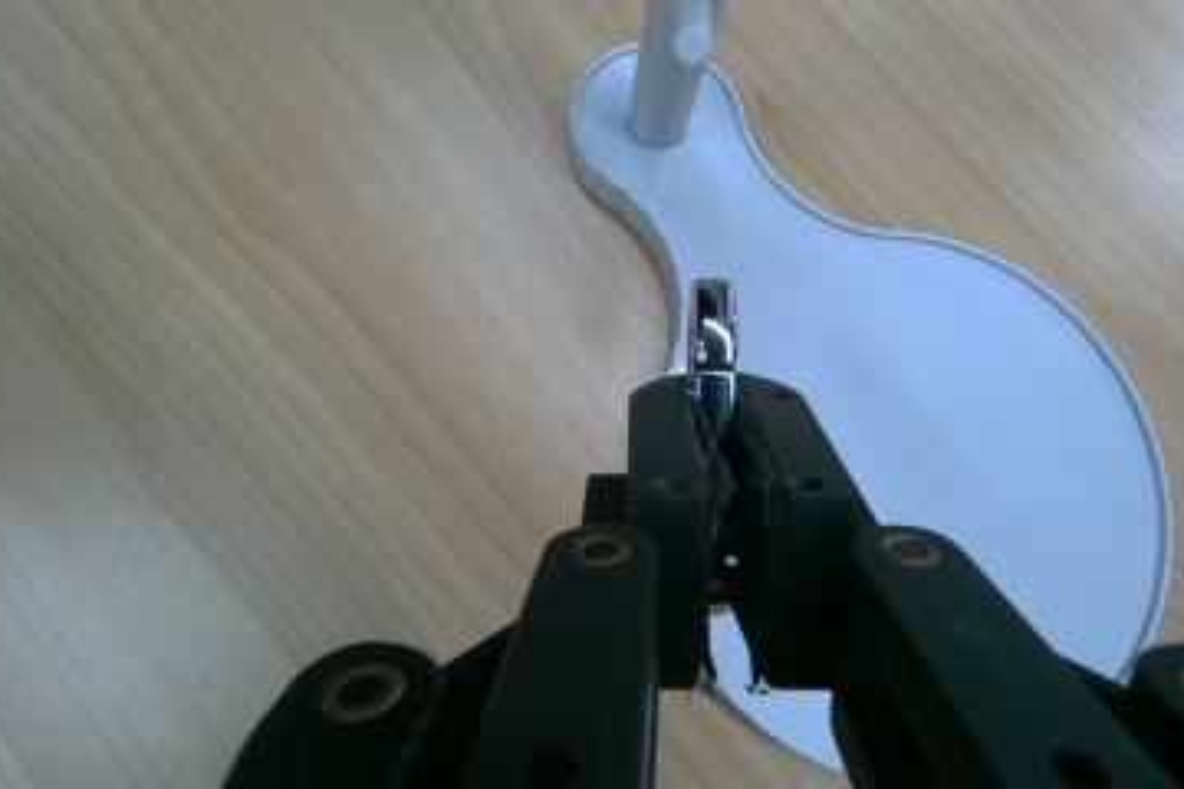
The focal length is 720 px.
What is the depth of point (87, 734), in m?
0.193
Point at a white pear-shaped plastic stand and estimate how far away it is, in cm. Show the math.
Location: (958, 376)
Edges: (572, 113), (1169, 556)
Size in pixels = sqrt((1169 - 572)^2 + (556 - 113)^2) = 743 px
True size: about 23.8 cm
Distance from the camera = focal length * true size / size in pixels = 720 * 23.8 / 743 = 23.1 cm
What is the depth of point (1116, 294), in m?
0.256
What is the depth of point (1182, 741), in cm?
5.3
